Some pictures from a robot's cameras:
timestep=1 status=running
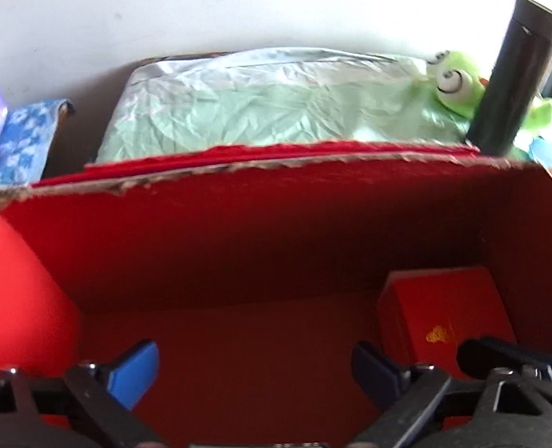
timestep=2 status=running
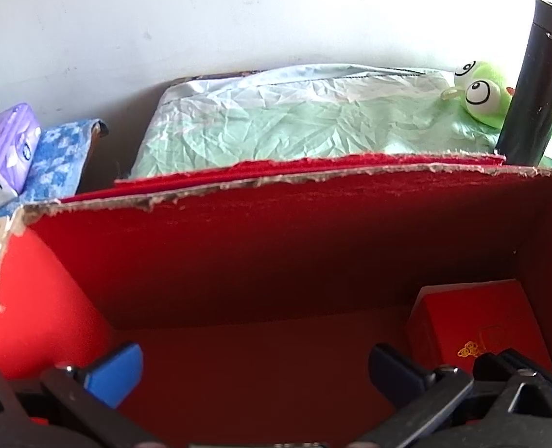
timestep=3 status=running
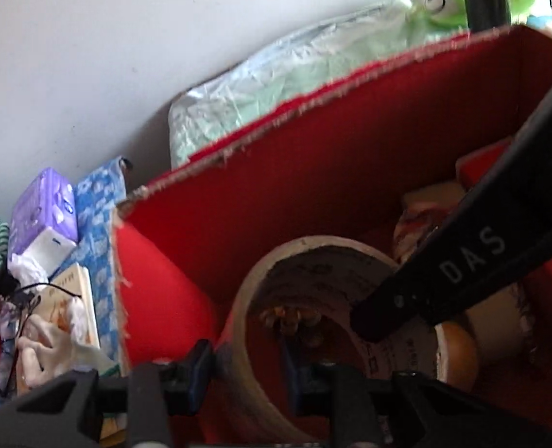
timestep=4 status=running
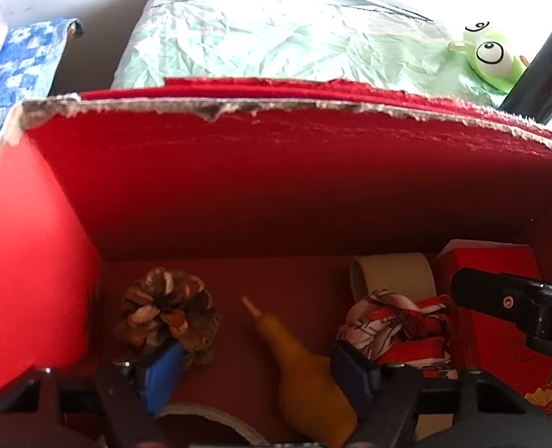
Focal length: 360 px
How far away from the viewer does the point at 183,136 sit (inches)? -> 4.7 inches
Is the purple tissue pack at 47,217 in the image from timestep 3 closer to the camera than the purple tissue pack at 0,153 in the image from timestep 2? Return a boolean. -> false
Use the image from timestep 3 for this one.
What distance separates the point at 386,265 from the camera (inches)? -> 5.4 inches
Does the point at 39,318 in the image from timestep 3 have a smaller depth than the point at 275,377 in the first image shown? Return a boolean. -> false
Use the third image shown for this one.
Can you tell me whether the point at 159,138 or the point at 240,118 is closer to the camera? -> the point at 240,118
